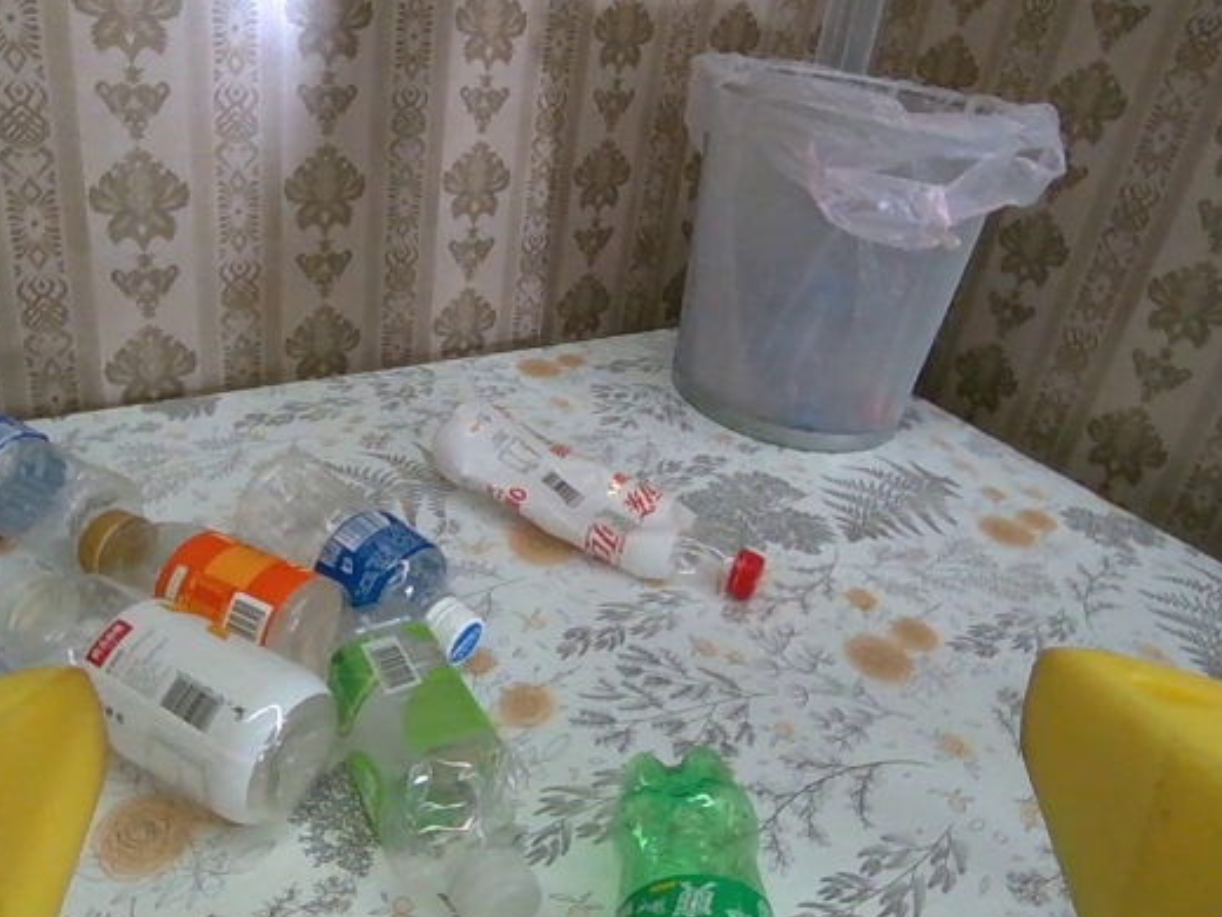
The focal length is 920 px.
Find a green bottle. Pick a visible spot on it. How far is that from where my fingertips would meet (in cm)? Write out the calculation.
Where the fingertips would meet: at (556, 703), depth ≈ 9.4 cm
Green bottle: at (685, 824), depth ≈ 36.5 cm
Ahead = object depth - fingertip depth = 36.5 - 9.4 = 27.1 cm
Right of the fingertips ≈ 5.7 cm
Down from the fingertips ≈ 14.8 cm
Distance = sqrt(ahead^2 + right^2 + down^2) = sqrt(27.1^2 + 5.7^2 + 14.8^2) = 31.4 cm
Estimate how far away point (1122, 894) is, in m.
0.079
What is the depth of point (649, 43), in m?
0.853
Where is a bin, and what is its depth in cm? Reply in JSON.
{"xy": [851, 189], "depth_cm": 65.4}
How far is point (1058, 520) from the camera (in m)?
0.718
